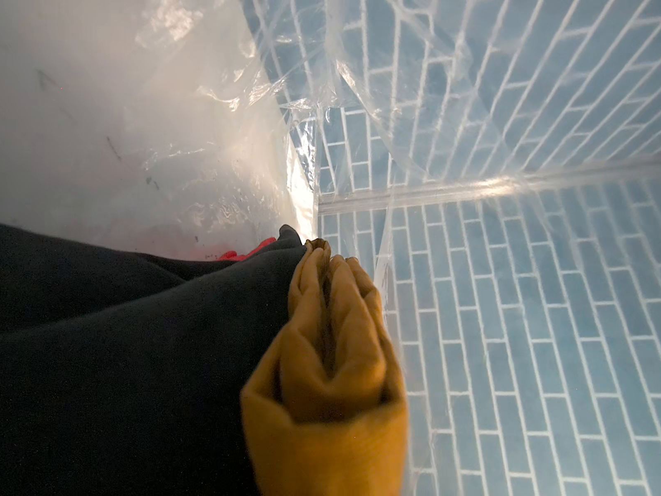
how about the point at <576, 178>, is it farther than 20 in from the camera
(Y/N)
Y
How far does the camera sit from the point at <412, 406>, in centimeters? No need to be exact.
About 54 cm
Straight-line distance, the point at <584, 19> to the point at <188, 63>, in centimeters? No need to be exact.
About 46 cm
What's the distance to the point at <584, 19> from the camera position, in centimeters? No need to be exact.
About 36 cm
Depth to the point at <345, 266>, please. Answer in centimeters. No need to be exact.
About 11 cm
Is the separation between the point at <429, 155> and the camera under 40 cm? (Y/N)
N
